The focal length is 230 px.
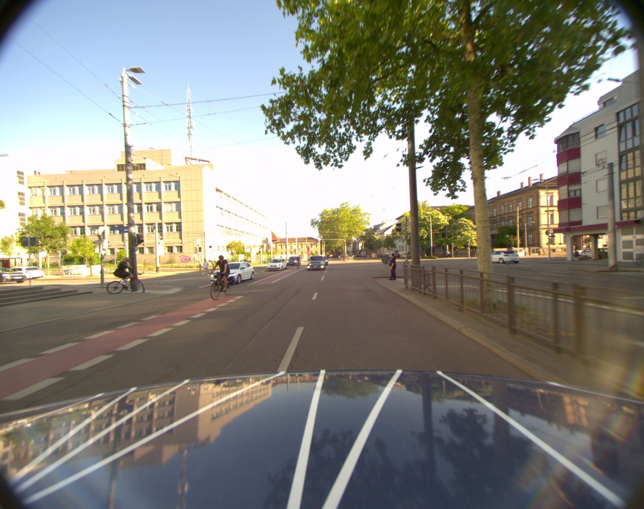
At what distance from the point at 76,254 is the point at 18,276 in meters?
35.4

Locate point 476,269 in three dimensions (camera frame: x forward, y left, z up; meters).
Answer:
(5.21, -3.53, -0.27)

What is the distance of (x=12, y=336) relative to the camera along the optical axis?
231 inches

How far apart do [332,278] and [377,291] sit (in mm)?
7102

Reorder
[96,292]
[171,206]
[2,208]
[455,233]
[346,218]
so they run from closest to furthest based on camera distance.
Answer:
1. [96,292]
2. [2,208]
3. [171,206]
4. [455,233]
5. [346,218]

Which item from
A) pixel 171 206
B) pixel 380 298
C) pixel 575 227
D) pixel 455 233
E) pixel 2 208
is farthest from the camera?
pixel 455 233

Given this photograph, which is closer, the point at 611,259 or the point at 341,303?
the point at 341,303

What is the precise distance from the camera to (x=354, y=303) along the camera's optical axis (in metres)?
8.53

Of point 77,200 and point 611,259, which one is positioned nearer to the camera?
point 611,259

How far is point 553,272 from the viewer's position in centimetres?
1802

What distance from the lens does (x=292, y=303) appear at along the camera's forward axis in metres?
7.90

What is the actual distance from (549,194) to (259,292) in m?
68.3

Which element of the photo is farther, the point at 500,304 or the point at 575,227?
the point at 575,227

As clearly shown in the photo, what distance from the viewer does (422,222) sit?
185 ft

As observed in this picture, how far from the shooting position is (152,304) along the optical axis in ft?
31.3

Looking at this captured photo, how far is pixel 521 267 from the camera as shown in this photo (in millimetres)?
23642

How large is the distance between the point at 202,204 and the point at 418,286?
53.5m

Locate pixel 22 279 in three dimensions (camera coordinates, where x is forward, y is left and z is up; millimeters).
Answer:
(21536, 28642, -2144)

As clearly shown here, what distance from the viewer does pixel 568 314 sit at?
105 inches

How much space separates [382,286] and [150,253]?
56.8 m

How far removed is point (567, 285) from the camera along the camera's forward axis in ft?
36.8

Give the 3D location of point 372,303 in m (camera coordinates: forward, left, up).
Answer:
(8.46, -1.85, -1.73)

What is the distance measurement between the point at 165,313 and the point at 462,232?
5977 centimetres
